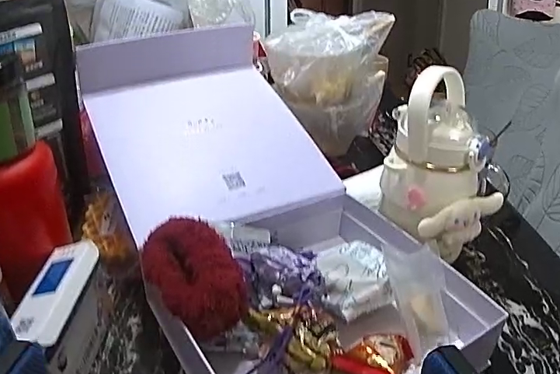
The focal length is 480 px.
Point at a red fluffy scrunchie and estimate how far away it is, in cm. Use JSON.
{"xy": [186, 257], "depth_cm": 35.5}
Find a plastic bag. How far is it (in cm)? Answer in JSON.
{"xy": [216, 5], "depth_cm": 81.1}
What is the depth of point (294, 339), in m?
0.325
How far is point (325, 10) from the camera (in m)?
3.793
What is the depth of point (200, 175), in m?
0.465
